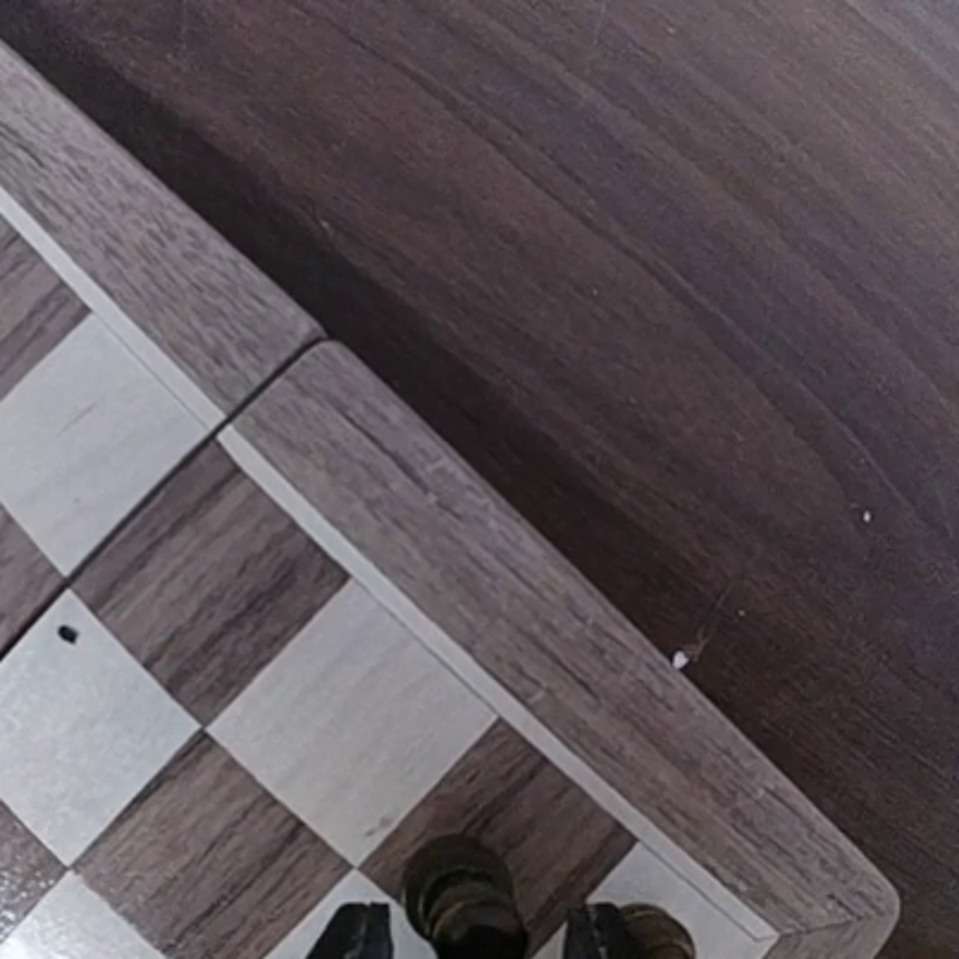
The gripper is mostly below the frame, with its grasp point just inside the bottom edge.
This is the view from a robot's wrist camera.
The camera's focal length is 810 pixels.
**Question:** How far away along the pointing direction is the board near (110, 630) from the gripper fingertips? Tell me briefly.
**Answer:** 29 mm forward.

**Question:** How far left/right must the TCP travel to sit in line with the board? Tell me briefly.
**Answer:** 53 mm left, roughly.

